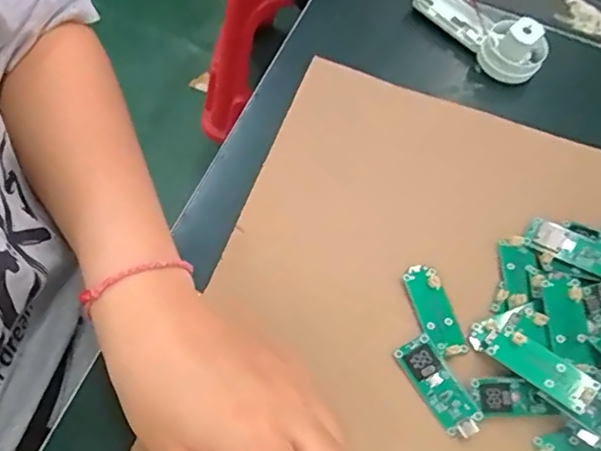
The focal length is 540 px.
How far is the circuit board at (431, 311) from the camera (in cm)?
28.2
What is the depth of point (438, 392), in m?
0.27
